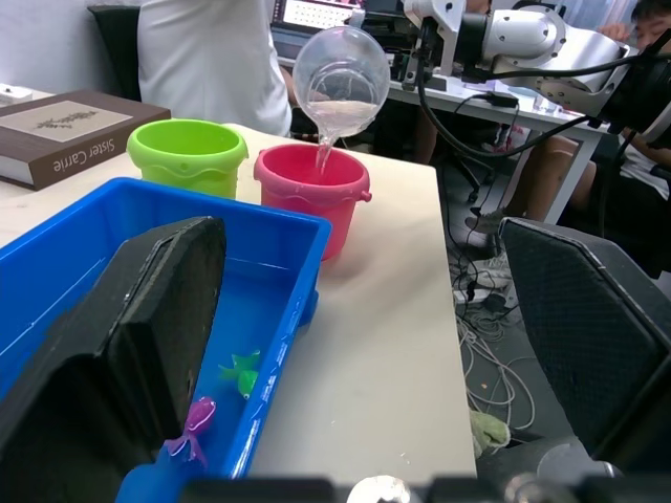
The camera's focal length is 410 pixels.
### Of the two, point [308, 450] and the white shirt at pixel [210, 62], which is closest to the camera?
point [308, 450]

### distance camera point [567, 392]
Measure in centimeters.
7.3 cm

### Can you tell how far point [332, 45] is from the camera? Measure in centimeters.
34.8 cm

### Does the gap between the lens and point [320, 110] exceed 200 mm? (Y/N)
Y

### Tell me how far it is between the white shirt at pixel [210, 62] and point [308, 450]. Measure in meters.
0.870 m

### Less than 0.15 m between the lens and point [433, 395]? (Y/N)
N

